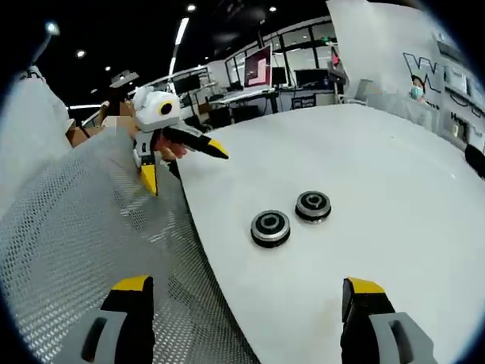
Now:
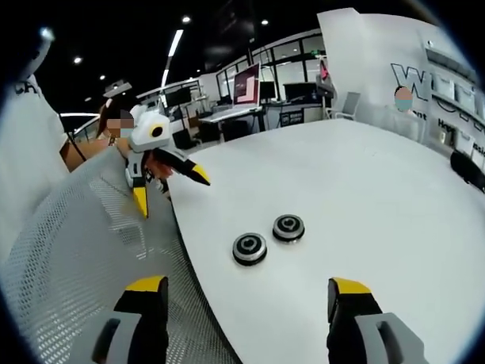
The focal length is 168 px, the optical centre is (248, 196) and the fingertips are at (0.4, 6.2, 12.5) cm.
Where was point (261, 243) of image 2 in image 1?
[284, 222]
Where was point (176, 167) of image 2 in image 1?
[190, 144]
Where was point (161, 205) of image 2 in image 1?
[170, 184]
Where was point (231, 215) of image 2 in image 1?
[249, 192]
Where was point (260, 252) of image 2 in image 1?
[283, 233]
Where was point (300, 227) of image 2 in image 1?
[327, 205]
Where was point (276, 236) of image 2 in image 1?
[300, 214]
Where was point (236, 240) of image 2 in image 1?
[255, 218]
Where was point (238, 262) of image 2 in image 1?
[257, 242]
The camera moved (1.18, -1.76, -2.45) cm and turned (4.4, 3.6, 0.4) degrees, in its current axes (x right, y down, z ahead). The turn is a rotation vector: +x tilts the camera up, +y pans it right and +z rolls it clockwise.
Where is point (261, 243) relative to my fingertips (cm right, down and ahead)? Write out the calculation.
Match in image 1: (284, 222)
Lens distortion: small
Corrected for the turn = (284, 222) rotated by (-4.4, -3.6, -0.4) degrees = (274, 235)
Parallax in x = 274 - 261 = 13 px
Pixels from centre = 274 - 248 = 26 px
Depth = (focal length * move right - pixels from centre * move ahead) / parallax = (168 * 1.18 - 26 * (-2.45)) / 13 = (198.24 - (-63.7)) / 13 = 261.94 / 13 = 20.1 cm
Right of the camera ≈ 1.6 cm
Down from the camera ≈ 5.9 cm
From the fingertips = (right, down, depth) - fingertips = (1.6, 5.9, 20.1) - (0.4, 6.2, 12.5) = (1.2, -0.3, 7.6) cm
Between the fingers? no
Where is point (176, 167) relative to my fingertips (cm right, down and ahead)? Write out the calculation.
Match in image 1: (190, 144)
Lens distortion: too large to triangulate
Depth ≈ 31.1 cm
Right of the camera ≈ -14.5 cm
Down from the camera ≈ -5.8 cm
From the fingertips = (right, down, depth) - fingertips = (-14.5, -5.8, 31.1) - (0.4, 6.2, 12.5) = (-14.9, -12.0, 18.6) cm
Between the fingers? no
